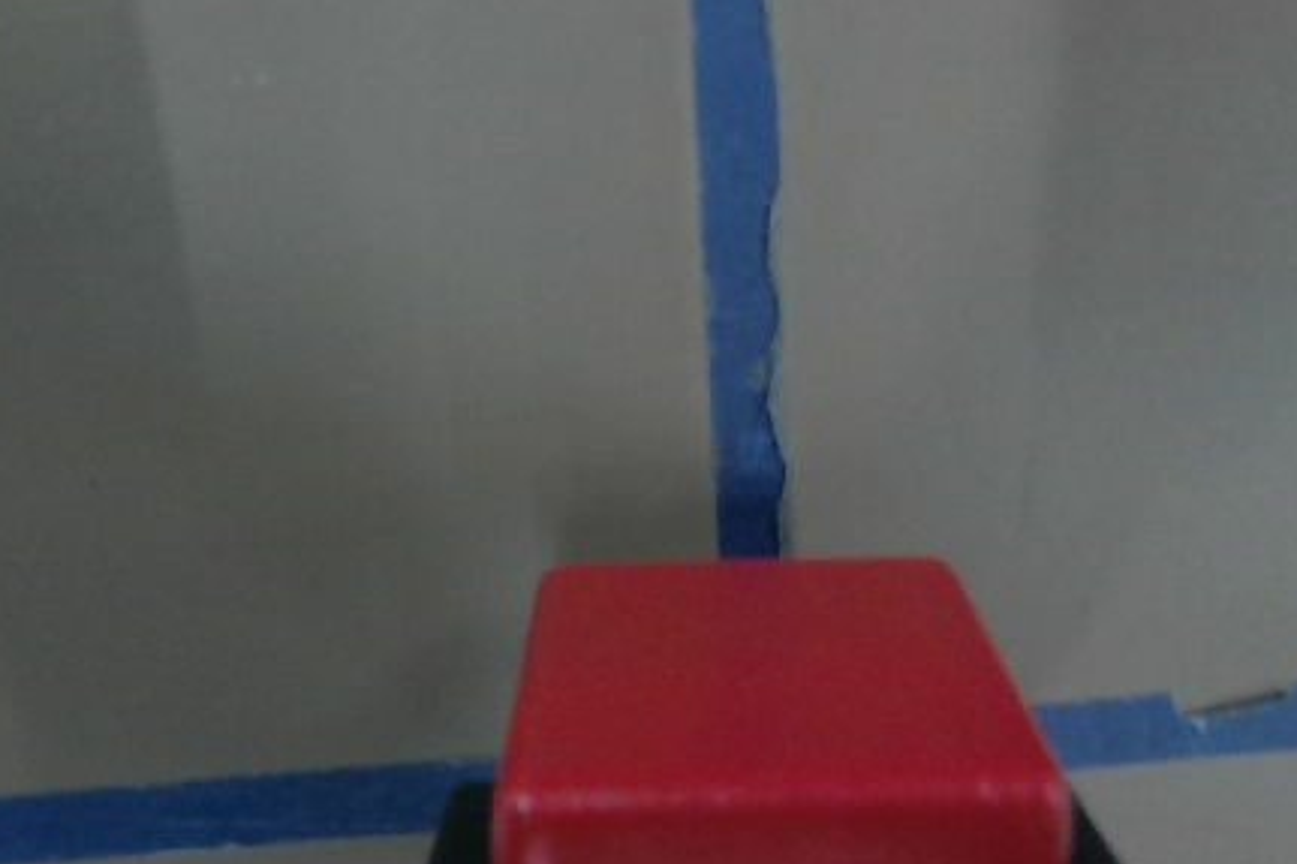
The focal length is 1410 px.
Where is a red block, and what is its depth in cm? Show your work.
Location: (780, 853)
Edges: (498, 815), (1069, 815)
Size in the image = 1069 − 498 = 571 px
Actual size ≈ 4.9 cm
Depth = focal length × actual size ÷ size in the image = 1410 × 4.9 ÷ 571 = 12.1 cm
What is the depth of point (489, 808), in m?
0.14
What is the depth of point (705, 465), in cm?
17.3
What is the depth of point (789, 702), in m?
0.13
